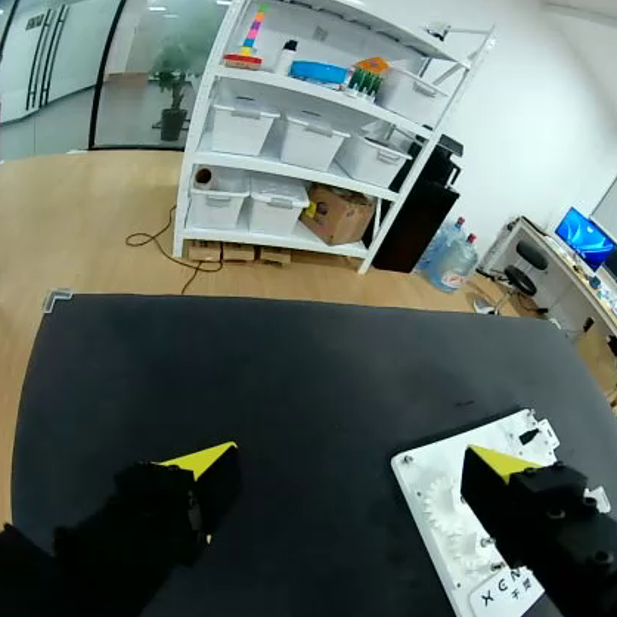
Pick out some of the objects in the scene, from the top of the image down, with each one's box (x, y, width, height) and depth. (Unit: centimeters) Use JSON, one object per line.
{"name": "blue plastic bowl", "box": [289, 61, 59, 23], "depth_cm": 94.4}
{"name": "white plastic storage bin", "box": [376, 66, 73, 59], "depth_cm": 107.5}
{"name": "white metal shelf", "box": [216, 66, 216, 71], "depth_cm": 89.5}
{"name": "white plastic storage bin", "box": [211, 96, 68, 59], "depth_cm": 103.4}
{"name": "white plastic storage bin", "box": [280, 111, 70, 60], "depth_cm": 116.3}
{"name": "white metal shelf", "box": [192, 131, 205, 70], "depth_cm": 118.5}
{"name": "white plastic storage bin", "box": [337, 134, 75, 53], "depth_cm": 128.7}
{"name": "white plastic storage bin", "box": [189, 170, 60, 59], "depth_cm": 128.5}
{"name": "white plastic storage bin", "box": [249, 174, 59, 62], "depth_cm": 137.5}
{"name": "cardboard box", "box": [300, 183, 75, 62], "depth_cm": 153.0}
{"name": "computer monitor", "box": [556, 208, 60, 64], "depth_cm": 218.9}
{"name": "white metal shelf", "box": [185, 213, 183, 45], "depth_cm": 159.5}
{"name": "large water bottle", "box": [415, 217, 50, 56], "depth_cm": 196.9}
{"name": "large water bottle", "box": [428, 233, 50, 59], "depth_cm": 197.3}
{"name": "black office chair", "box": [474, 241, 74, 73], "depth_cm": 186.2}
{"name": "cardboard box", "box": [223, 242, 32, 21], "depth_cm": 149.5}

